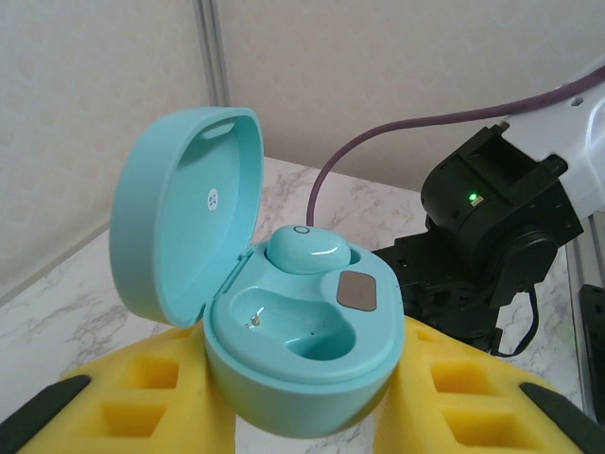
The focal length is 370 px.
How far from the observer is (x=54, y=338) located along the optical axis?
0.467 m

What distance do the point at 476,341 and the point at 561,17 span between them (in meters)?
0.521

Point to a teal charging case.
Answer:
[302,350]

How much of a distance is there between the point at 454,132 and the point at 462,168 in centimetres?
51.0

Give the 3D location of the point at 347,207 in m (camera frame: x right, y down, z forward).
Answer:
(0.087, -0.035, 0.676)

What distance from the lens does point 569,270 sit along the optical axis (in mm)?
547

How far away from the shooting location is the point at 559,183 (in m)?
0.193

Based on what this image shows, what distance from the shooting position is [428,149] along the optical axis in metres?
0.732

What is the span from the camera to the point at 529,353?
440 mm

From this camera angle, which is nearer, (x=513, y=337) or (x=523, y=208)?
(x=523, y=208)

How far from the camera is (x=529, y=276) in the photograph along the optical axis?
21.7 centimetres

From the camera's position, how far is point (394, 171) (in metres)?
0.791

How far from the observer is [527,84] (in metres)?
0.594

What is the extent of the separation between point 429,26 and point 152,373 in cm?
69.0

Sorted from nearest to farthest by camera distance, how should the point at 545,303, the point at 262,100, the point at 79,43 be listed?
the point at 545,303, the point at 79,43, the point at 262,100

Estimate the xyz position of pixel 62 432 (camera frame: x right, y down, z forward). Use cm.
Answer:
(-3.2, 2.7, 4.9)

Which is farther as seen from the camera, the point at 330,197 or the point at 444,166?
the point at 330,197

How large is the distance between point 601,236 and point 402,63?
0.443m
